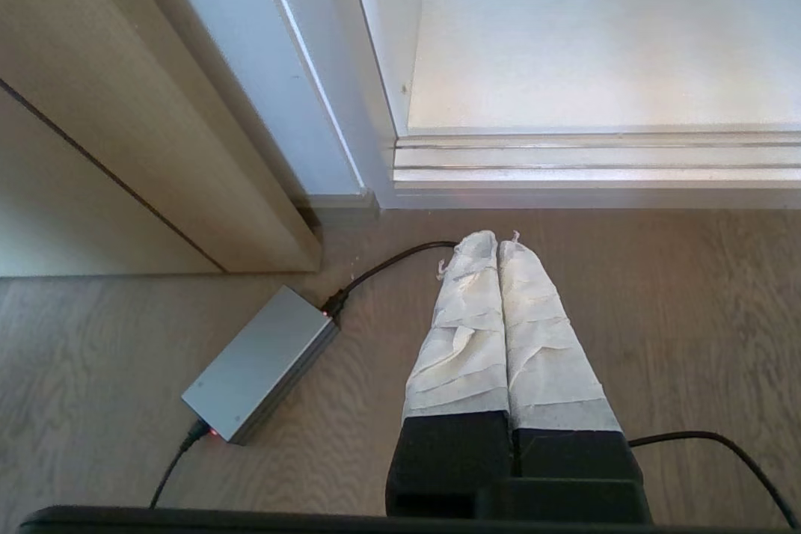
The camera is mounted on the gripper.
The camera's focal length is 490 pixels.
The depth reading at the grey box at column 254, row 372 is 67.1 centimetres.
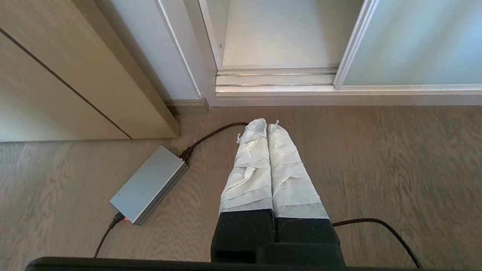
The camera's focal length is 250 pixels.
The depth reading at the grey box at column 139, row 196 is 66.3 centimetres.
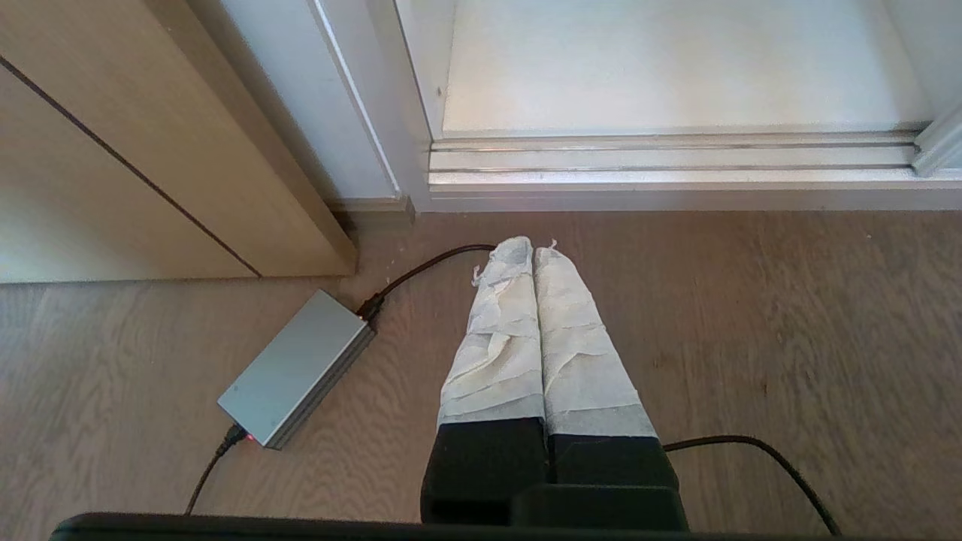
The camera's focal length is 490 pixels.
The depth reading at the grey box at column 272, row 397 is 66.0 centimetres.
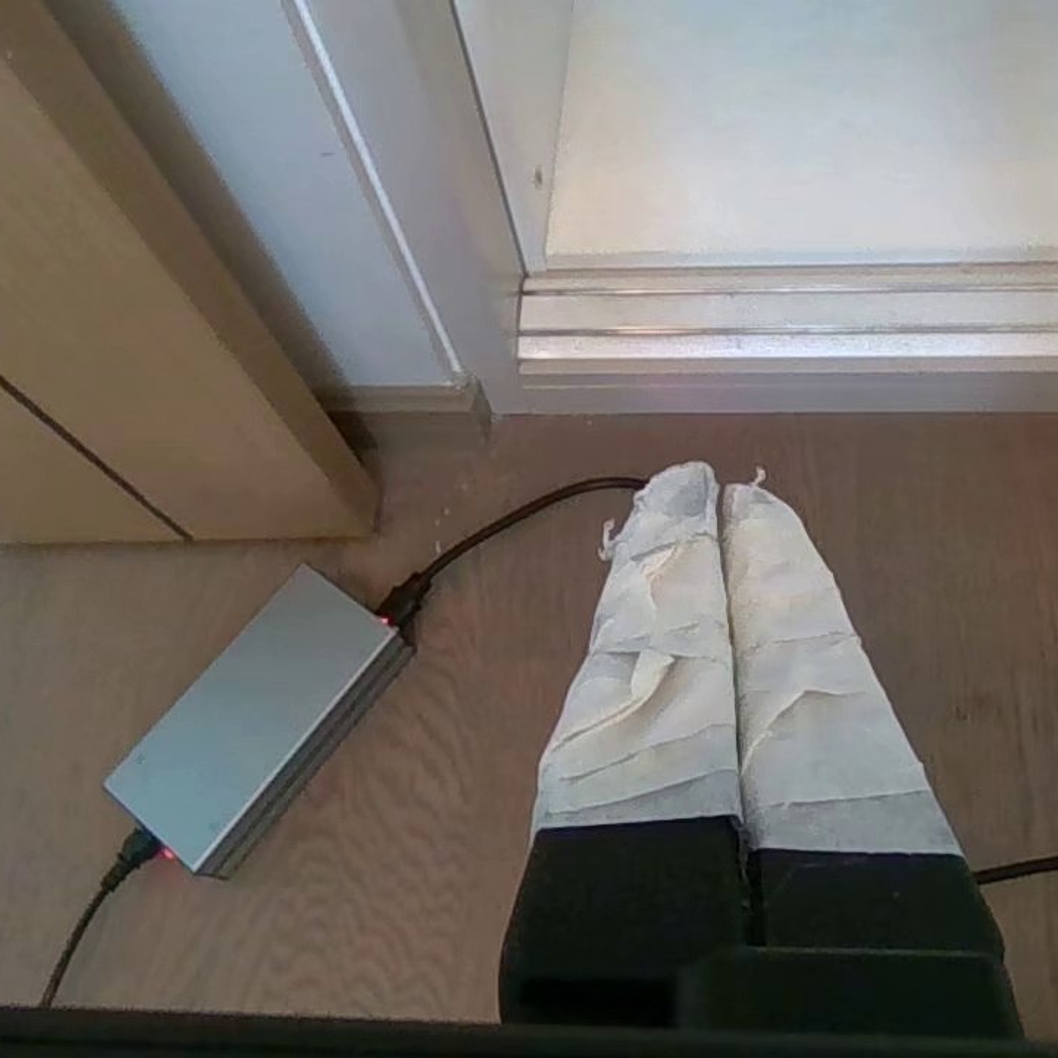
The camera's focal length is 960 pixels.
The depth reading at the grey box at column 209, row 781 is 65.8 centimetres.
